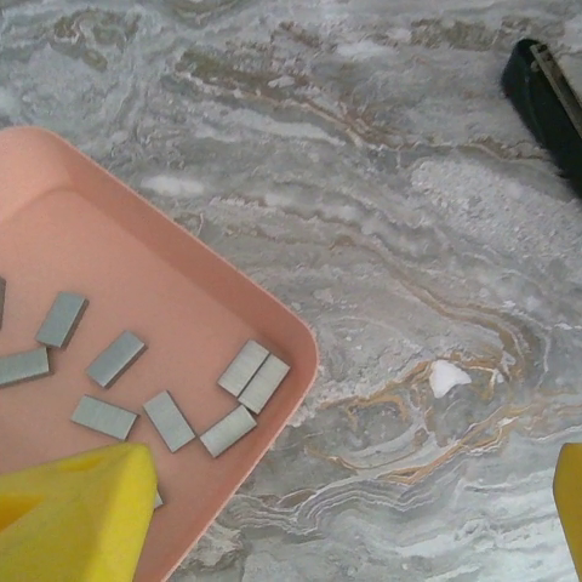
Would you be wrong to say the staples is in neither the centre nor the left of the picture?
yes
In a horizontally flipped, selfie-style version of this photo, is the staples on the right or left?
right
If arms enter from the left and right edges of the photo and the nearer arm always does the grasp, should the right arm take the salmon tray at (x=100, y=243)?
no
